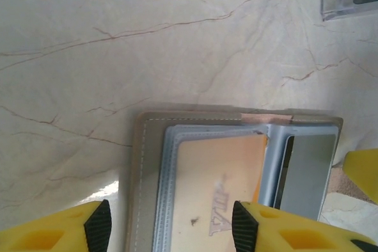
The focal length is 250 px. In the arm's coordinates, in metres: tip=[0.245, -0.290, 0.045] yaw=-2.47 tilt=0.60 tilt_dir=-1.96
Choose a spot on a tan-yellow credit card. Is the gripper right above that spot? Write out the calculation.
Tan-yellow credit card: pixel (218, 187)
Going straight down, the gripper lands at: (150, 195)
Error right in the picture ≈ 0.036 m
Error up in the picture ≈ -0.003 m
Picture right, in the arm's axes = (cos(yaw), sin(yaw)) = (cos(-2.47), sin(-2.47)) = (-0.783, -0.622)
Picture up, in the arm's axes = (-sin(yaw), cos(yaw)) = (0.622, -0.783)
Move = error right × picture right + error up × picture up = 0.036 × (-0.783, -0.622) + (-0.003) × (0.622, -0.783) = (-0.030, -0.020) m
Target = tip + move = (0.245, -0.290) + (-0.030, -0.020) = (0.215, -0.310) m
Length of the move = √((-0.030)² + (-0.020)²) = 0.036 m
Lined up (within 0.02 m)? 0.036 ≥ 0.02, so no
